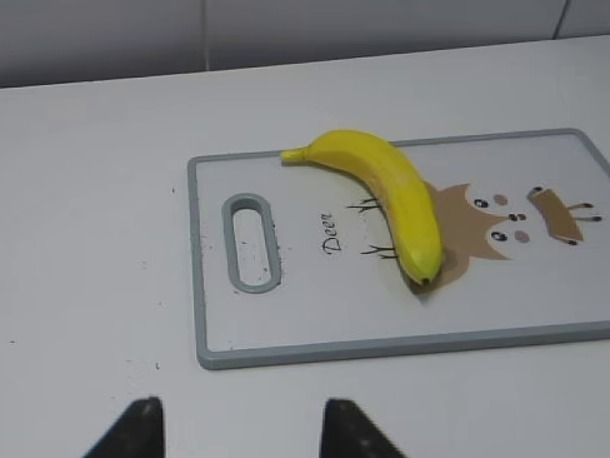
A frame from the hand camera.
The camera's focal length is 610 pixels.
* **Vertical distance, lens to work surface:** 344 mm
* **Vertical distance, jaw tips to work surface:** 232 mm
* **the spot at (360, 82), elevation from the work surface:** 0 mm
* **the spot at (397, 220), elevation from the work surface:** 27 mm
